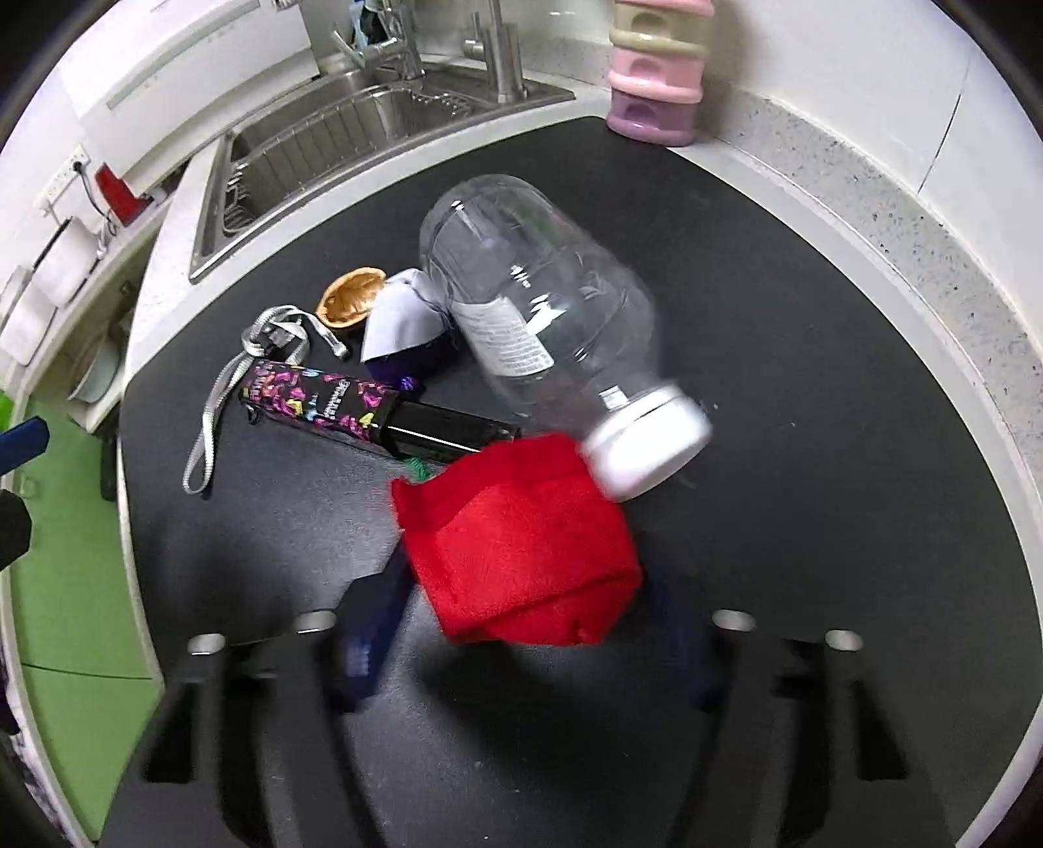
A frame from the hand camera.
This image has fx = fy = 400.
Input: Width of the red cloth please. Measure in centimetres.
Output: That'd be about 4.9 centimetres.
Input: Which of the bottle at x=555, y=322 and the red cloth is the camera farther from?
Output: It's the bottle.
